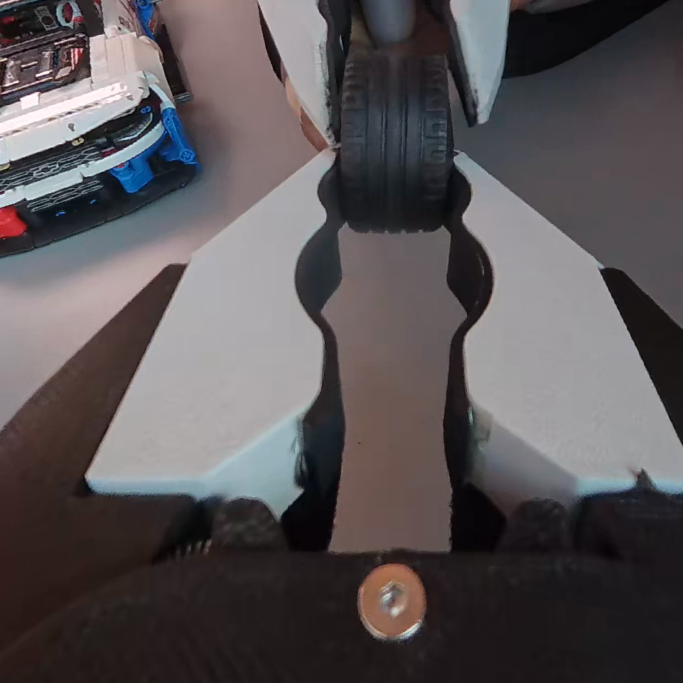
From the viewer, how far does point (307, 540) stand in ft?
0.591

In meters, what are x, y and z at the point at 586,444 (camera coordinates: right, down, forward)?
(0.030, 0.011, 0.070)

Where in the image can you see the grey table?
(637, 192)

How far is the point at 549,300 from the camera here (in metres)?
0.086

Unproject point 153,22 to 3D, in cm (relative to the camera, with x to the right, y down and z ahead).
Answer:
(-12.6, -21.7, 36.0)

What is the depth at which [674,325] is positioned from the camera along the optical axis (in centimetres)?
8.1

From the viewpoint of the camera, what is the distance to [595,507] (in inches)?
2.59

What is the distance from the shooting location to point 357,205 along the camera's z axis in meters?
0.119

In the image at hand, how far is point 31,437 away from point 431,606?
5.0cm

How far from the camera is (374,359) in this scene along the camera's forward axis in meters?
0.207

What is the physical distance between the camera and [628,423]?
71 mm

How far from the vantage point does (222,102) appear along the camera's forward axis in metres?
0.318
